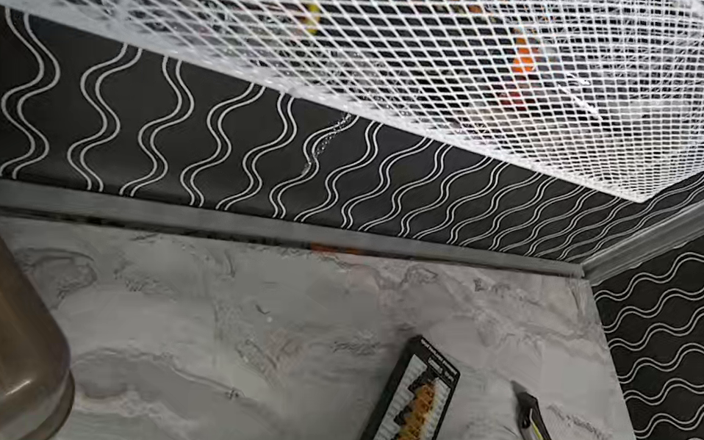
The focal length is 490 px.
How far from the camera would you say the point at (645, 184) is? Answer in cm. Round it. 29 cm
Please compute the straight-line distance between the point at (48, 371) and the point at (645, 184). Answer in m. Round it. 0.32 m
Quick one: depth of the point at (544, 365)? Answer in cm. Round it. 64 cm
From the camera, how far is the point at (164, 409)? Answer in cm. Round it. 40 cm
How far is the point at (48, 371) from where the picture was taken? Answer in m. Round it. 0.19 m
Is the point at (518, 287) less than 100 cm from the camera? Yes
